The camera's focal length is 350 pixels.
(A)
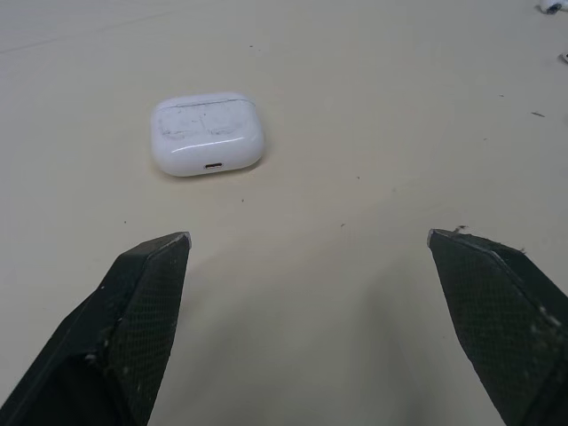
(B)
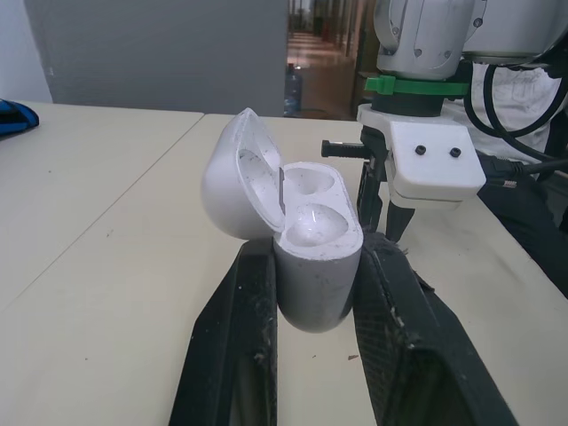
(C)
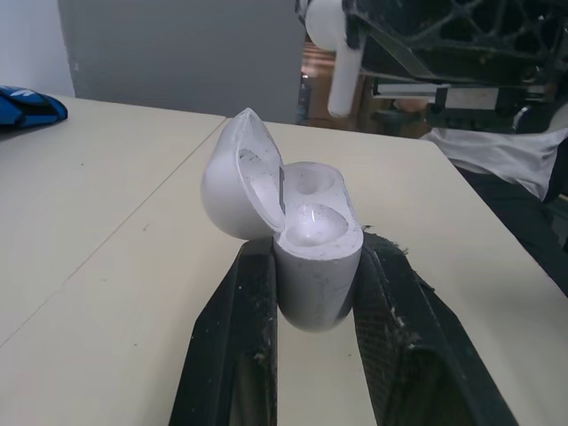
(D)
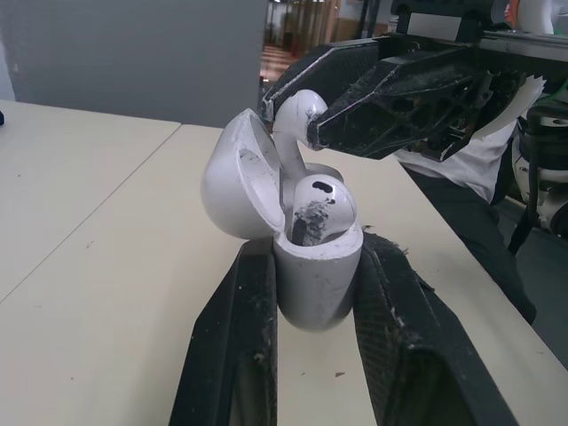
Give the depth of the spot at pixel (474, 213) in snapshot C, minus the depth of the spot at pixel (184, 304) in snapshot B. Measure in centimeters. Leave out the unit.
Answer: 17.4
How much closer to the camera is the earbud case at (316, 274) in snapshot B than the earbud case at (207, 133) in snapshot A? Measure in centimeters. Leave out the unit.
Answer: 8.2
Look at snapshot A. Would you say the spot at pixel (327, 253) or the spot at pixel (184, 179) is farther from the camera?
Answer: spot at pixel (184, 179)
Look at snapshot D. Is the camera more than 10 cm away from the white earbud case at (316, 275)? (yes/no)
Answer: No.
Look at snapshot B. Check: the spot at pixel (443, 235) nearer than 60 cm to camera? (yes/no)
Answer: Yes.
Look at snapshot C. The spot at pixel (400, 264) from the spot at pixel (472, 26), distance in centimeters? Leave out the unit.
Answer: 5.1
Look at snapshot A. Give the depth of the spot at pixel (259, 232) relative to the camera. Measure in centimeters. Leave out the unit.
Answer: 14.6
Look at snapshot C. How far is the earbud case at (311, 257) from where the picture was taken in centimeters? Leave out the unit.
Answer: 7.2
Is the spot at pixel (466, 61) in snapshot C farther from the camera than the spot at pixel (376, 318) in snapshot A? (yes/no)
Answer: No.
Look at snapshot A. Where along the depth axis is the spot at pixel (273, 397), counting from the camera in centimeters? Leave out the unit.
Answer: 10.1
